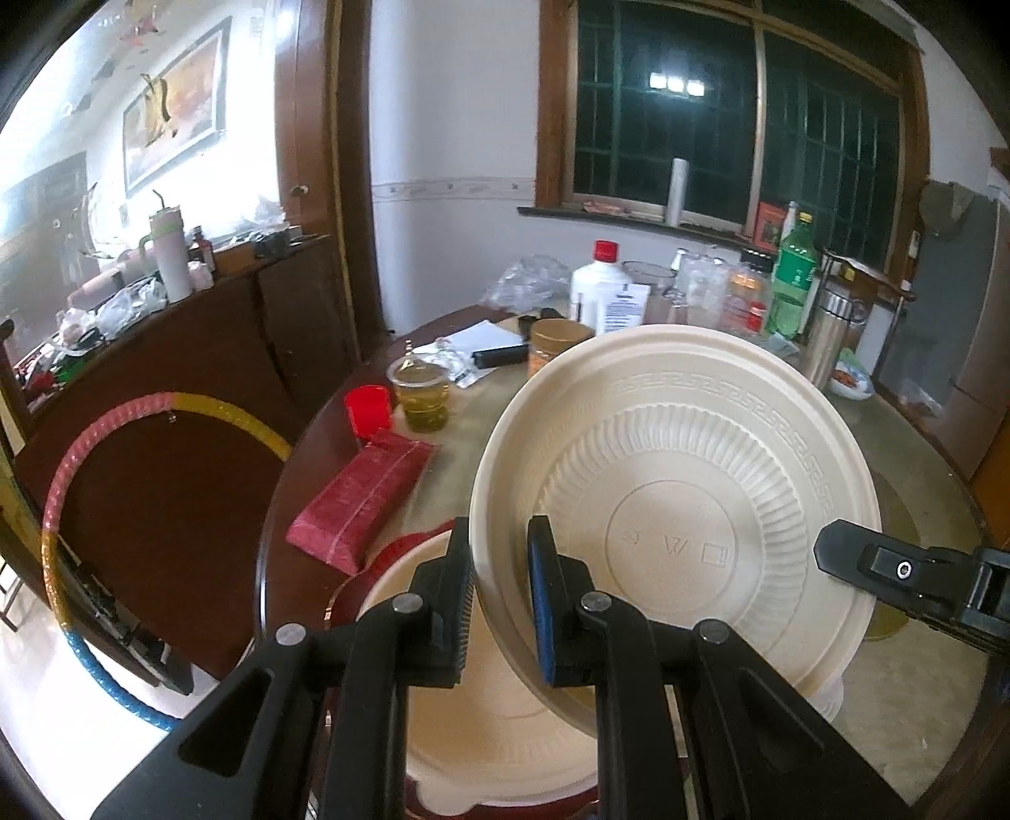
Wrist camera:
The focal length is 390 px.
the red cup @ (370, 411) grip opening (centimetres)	5.3
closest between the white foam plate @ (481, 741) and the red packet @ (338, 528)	white foam plate
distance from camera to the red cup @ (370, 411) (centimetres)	43.3
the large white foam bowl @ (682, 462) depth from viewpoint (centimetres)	15.1
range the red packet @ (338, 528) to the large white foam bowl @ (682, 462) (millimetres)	286
